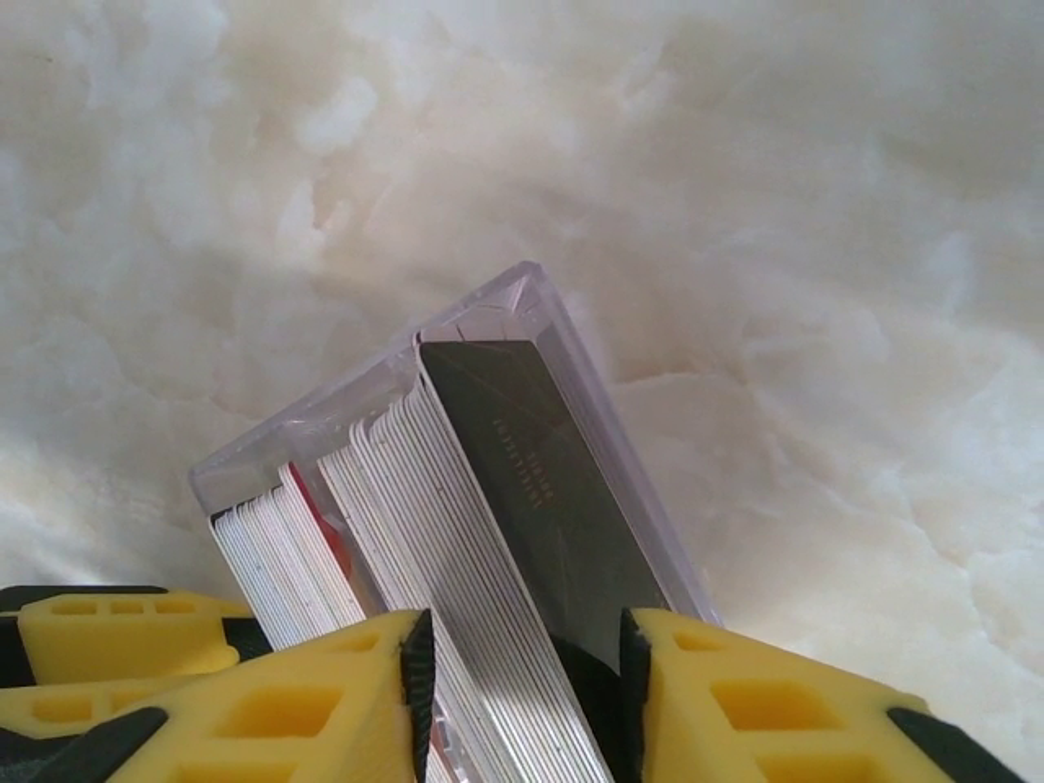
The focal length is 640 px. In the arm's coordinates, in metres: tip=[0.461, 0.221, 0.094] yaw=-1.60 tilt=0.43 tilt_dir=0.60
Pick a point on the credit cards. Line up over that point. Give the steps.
Credit cards: pixel (416, 491)
Spot straight below the gripper: (537, 620)
Error right in the image: about -0.023 m
Error up in the image: about 0.018 m
Image right, in the arm's axes = (cos(yaw), sin(yaw)) = (cos(-1.60), sin(-1.60)) = (-0.029, -1.000)
Image up, in the arm's axes = (-sin(yaw), cos(yaw)) = (1.000, -0.029)
Move = error right * image right + error up * image up = -0.023 * (-0.029, -1.000) + 0.018 * (1.000, -0.029) = (0.019, 0.022) m
Goal = tip + move = (0.461, 0.221) + (0.019, 0.022) = (0.480, 0.243) m
Distance to move = sqrt(0.019^2 + 0.022^2) = 0.029 m
Already lined up (within 0.02 m)? 0.029 >= 0.02, so no
